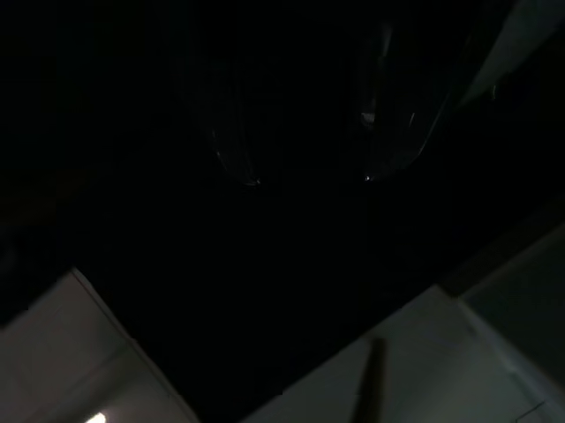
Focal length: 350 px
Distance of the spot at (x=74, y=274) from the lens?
Around 0.759m
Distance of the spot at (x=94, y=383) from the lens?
Around 0.796m
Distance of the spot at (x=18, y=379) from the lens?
Around 0.814m
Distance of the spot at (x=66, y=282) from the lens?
Around 0.764m
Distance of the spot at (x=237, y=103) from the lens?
Around 0.068m
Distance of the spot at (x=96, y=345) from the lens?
Around 0.779m
